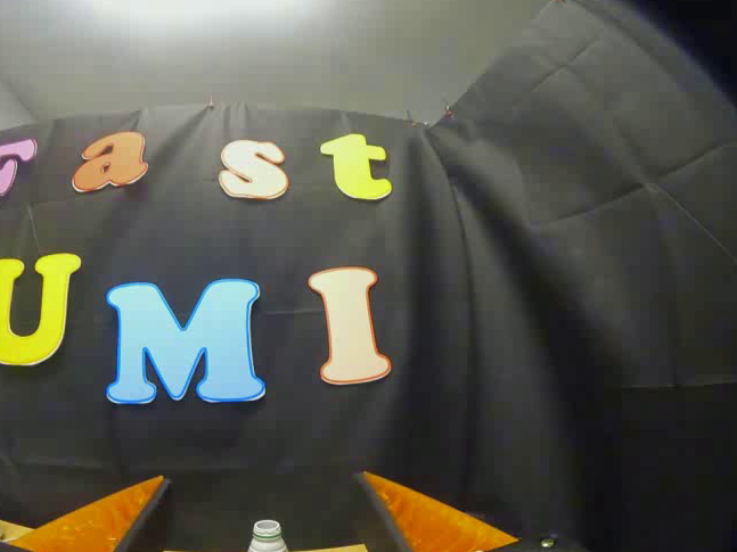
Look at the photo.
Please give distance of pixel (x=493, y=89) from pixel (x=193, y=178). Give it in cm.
approximately 88.0 cm
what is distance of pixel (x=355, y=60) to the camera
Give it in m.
approximately 1.413 m
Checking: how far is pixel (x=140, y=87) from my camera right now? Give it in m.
approximately 1.318 m
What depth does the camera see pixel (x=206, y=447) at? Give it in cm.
approximately 61.9 cm
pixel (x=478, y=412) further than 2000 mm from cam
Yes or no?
no
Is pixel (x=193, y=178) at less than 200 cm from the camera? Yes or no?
yes
